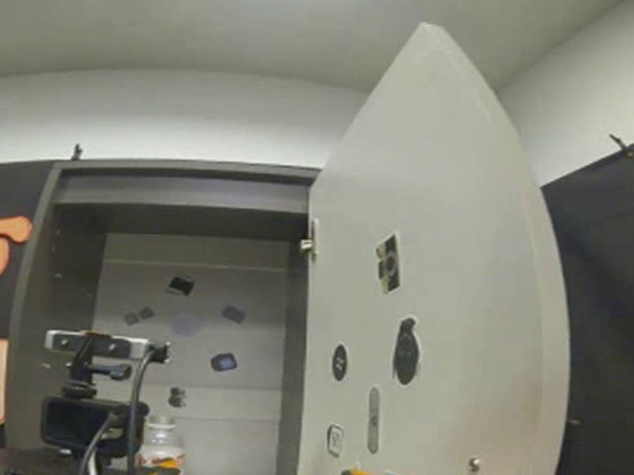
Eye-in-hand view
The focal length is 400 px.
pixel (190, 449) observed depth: 65.9cm
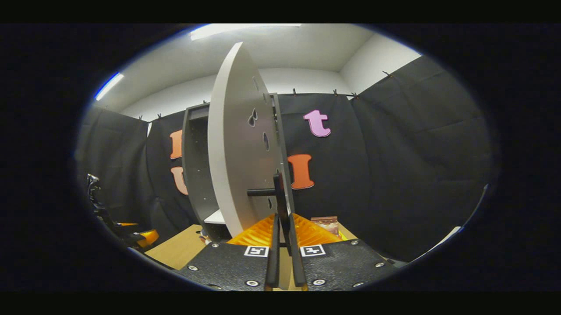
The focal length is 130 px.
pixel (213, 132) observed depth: 10.5cm
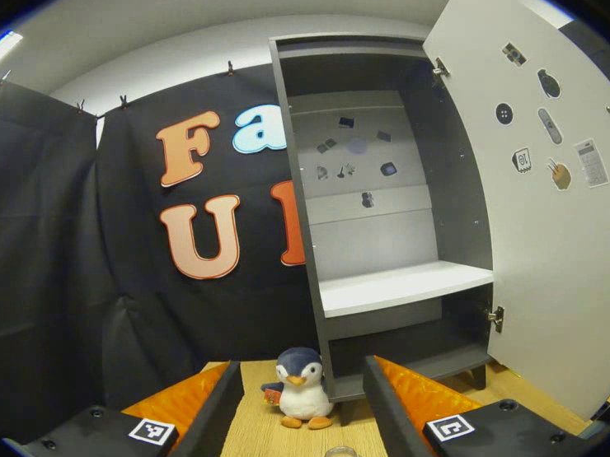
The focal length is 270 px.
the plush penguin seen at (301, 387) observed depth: 46.4cm
